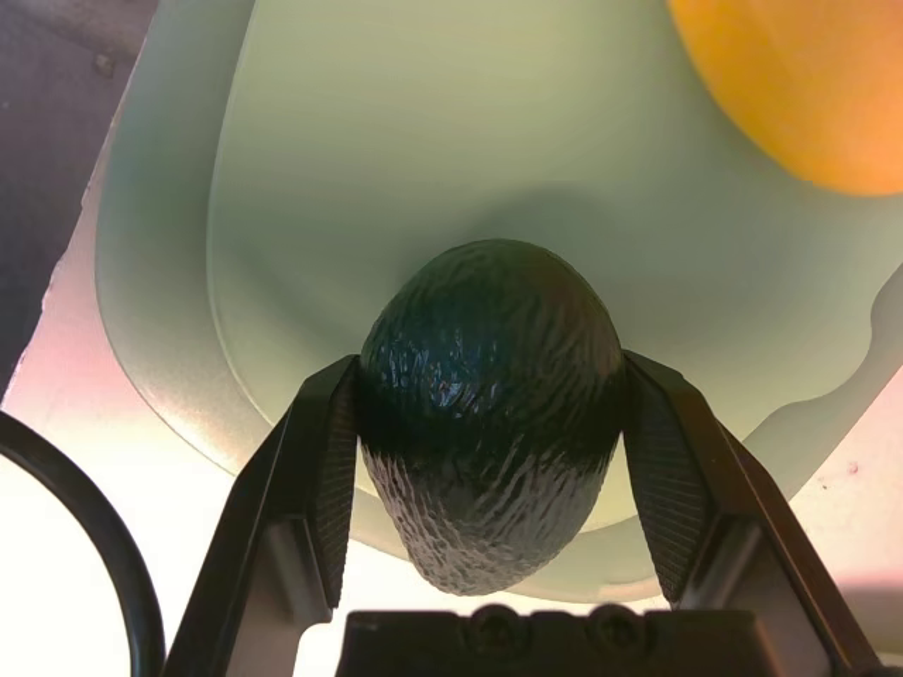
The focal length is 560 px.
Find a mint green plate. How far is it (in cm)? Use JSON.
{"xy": [308, 147], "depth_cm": 14.1}
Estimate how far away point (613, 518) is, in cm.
17.5
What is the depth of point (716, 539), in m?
0.08
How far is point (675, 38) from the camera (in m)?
0.13
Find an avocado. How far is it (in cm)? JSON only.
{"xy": [490, 387], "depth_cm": 9.8}
